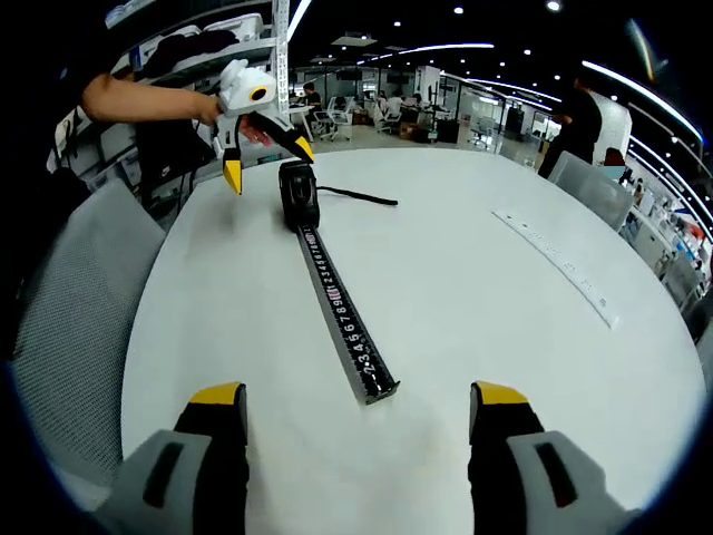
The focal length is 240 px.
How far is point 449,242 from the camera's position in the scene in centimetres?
30.1

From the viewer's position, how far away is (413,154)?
0.635 m

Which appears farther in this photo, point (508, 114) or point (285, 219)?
point (508, 114)

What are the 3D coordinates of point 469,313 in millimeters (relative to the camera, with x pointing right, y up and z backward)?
(108, -38, -215)

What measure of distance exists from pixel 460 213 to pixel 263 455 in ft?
1.348

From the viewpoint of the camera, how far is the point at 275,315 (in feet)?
0.690

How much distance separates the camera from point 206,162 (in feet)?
2.794

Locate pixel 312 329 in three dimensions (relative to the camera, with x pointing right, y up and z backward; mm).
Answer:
(-42, -47, -201)

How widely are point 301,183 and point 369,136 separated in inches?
186.37

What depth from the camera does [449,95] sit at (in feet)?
12.790

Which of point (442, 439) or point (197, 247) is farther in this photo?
point (197, 247)

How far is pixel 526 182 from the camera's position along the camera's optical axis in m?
0.572

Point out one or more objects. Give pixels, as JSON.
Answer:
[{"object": "grey mesh chair", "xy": [67, 323]}]

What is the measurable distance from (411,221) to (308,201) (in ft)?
0.498

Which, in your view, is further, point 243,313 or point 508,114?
point 508,114

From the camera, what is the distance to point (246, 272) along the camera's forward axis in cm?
25.2

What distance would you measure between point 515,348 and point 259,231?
34.8 centimetres

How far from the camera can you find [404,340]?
0.639 feet
